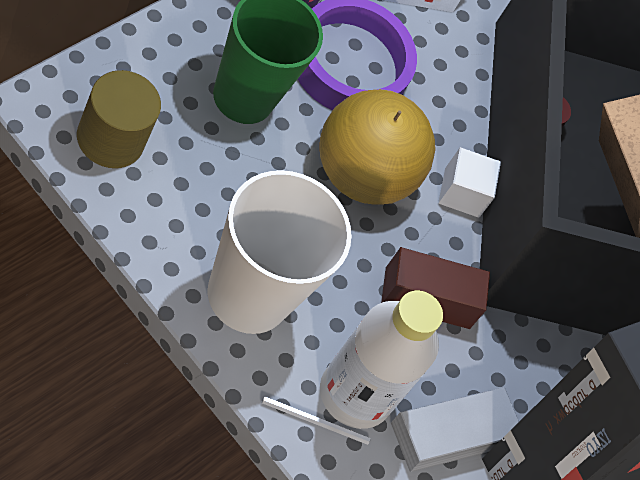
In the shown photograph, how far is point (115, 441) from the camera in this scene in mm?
2152

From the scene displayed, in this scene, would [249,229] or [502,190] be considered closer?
[249,229]

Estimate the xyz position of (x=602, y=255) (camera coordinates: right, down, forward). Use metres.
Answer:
(0.196, 0.011, 1.312)

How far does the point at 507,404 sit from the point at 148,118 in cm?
32.1

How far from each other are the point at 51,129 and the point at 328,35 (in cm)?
24.3

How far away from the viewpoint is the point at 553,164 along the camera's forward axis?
131.6cm

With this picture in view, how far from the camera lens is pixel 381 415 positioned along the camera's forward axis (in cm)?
129.4

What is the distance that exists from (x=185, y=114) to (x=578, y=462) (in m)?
0.393

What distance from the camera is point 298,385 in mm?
1310

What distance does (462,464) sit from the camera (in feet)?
4.331

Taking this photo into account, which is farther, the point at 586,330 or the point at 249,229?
the point at 586,330

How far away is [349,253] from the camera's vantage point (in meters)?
1.374

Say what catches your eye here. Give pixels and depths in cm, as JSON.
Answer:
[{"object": "cube", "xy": [469, 182], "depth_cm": 139.6}]

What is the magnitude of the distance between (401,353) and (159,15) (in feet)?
1.177

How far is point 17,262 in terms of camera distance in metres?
2.222

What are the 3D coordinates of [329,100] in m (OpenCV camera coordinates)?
(0.007, -0.105, 1.422)

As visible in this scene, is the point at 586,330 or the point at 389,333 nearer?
the point at 389,333

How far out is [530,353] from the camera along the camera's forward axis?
138.1 centimetres
